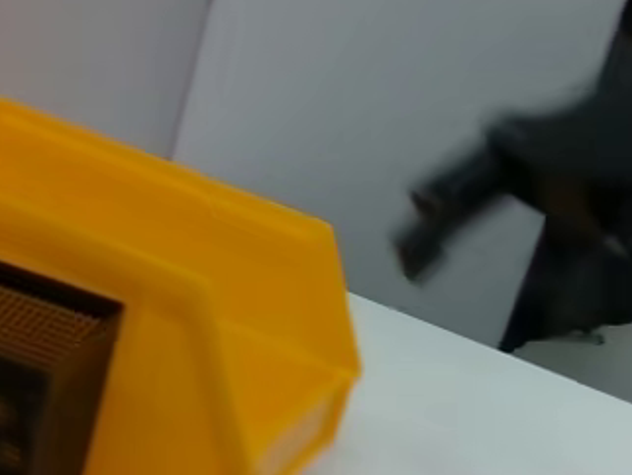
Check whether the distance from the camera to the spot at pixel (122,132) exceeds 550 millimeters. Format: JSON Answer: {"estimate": true}
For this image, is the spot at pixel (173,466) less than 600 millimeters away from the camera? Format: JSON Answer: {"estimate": true}
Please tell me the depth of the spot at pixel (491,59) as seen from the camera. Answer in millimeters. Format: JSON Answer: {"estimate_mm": 1045}
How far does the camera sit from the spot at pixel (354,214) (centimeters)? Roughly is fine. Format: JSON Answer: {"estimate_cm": 105}
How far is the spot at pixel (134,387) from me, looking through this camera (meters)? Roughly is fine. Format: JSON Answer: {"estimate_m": 0.44}
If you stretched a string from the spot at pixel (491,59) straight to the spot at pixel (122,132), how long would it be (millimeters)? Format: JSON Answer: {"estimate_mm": 349}
